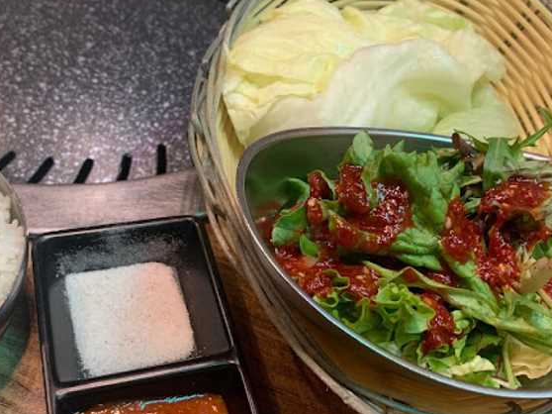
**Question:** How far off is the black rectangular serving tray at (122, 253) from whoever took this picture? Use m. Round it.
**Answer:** roughly 0.39 m

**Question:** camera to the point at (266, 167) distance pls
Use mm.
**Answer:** roughly 377 mm

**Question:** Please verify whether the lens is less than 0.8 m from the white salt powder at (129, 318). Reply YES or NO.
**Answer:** YES

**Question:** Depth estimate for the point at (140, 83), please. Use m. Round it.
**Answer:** roughly 0.49 m

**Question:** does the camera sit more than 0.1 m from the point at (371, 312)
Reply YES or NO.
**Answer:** YES

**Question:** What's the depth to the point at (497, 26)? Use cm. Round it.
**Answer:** roughly 46 cm

